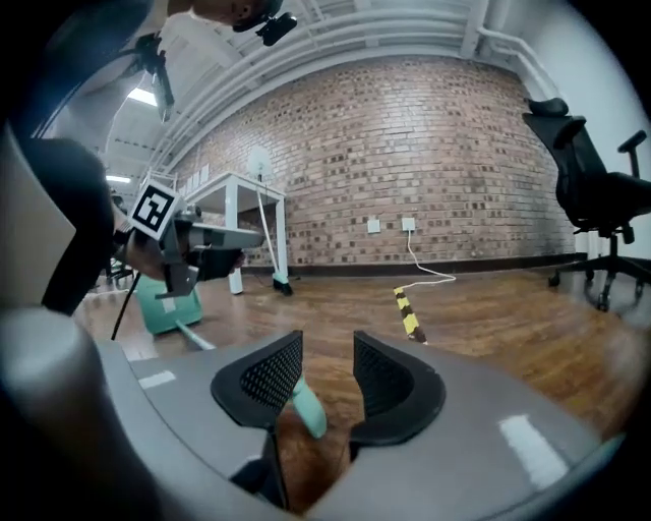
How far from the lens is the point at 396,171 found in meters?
1.014

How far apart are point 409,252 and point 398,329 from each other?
789 millimetres

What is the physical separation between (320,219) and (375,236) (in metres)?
0.461

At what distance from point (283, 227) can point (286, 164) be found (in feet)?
2.045

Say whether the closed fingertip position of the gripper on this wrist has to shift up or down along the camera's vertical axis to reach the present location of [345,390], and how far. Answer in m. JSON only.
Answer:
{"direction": "down", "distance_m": 0.173}

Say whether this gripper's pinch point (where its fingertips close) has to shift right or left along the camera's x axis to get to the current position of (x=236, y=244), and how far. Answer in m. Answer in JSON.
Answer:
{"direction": "left", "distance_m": 0.122}

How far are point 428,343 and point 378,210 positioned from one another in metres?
0.970

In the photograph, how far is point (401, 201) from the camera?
1024 millimetres

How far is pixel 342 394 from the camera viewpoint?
0.201m

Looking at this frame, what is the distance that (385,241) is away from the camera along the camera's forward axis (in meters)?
1.085

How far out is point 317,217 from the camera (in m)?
1.242

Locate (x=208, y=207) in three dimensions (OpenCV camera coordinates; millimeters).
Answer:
(-1073, -442, 1141)

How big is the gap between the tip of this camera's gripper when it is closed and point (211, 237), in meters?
0.181

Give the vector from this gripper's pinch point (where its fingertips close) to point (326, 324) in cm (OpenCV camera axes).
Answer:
(0.2, 16.2, 35.6)

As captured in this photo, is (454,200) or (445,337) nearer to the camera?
(445,337)

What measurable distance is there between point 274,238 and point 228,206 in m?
0.613

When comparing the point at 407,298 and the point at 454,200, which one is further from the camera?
the point at 454,200

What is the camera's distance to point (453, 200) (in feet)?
2.938

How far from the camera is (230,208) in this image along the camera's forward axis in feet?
2.648

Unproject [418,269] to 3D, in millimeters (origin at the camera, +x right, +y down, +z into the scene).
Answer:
(656, 93, 1010)

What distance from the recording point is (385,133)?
1.005 m

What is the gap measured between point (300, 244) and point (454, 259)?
121.7cm

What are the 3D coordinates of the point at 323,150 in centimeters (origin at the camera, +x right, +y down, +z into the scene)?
(-3.0, -92.3, 118.0)

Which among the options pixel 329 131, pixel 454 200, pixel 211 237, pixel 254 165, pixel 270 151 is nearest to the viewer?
pixel 211 237

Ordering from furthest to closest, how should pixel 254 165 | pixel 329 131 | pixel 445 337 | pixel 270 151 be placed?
pixel 270 151 > pixel 329 131 > pixel 254 165 > pixel 445 337

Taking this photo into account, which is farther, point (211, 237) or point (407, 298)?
point (407, 298)

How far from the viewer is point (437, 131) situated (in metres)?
0.862
